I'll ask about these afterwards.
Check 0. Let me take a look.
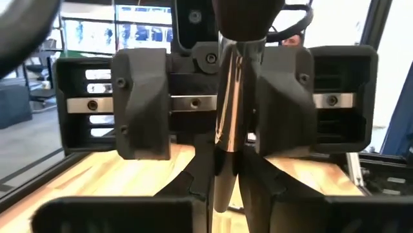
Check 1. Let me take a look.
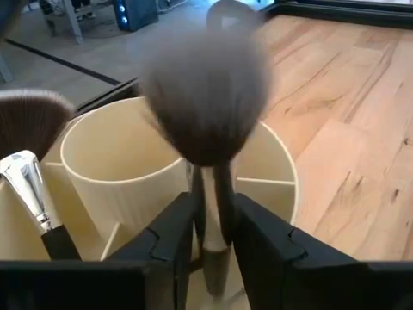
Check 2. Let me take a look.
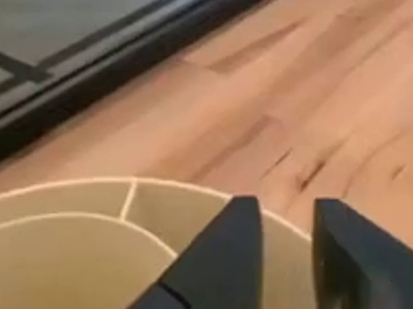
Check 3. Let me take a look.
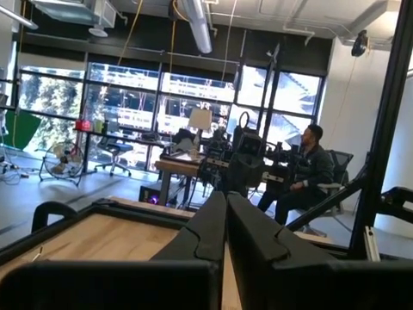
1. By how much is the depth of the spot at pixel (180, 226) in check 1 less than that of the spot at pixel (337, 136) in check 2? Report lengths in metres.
0.299 m.
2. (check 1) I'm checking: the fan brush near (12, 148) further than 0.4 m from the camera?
No.
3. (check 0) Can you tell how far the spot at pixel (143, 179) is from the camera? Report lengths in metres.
About 0.496 m.
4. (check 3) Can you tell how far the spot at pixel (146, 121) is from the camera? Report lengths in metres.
About 4.421 m.
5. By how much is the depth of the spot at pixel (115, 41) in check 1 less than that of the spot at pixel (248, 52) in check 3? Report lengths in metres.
1.390 m.
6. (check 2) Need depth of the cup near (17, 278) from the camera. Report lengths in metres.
About 0.150 m.
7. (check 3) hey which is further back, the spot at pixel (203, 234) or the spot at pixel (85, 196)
The spot at pixel (85, 196).
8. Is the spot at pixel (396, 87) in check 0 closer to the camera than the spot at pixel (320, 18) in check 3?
Yes.
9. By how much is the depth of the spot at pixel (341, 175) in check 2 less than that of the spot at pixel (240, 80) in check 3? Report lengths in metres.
3.953 m.
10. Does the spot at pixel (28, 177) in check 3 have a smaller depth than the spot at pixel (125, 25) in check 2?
No.
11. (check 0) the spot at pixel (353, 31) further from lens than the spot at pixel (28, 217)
Yes.
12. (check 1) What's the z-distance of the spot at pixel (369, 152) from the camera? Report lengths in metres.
About 0.273 m.
